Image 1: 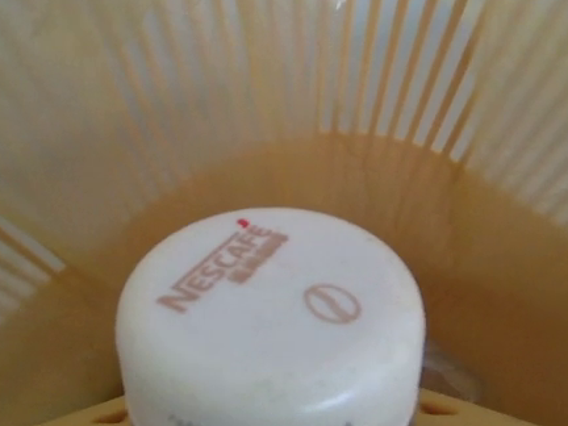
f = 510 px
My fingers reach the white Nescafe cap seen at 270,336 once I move 0.0 centimeters to the left, 3.6 centimeters up and 2.4 centimeters back.
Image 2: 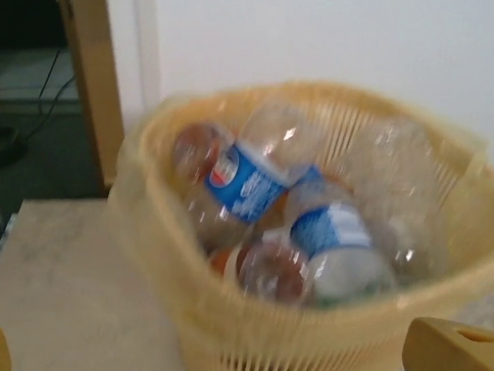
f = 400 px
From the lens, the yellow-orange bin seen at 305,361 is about 25.0 centimeters away.
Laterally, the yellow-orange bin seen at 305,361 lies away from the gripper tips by 6.6 centimeters to the right.
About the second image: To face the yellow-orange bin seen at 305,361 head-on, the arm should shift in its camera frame down.
